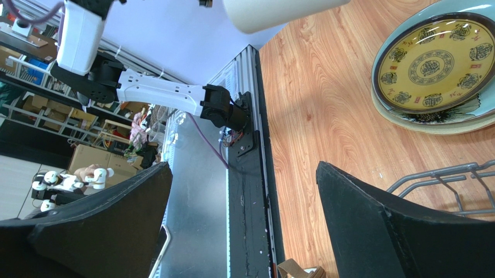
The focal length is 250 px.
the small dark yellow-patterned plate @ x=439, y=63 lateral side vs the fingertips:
right
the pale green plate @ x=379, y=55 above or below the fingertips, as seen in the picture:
above
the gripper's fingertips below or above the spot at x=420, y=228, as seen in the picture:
above
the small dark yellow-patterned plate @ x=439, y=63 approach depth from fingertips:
22.5 cm
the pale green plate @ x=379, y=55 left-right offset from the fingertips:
right 22.6 cm
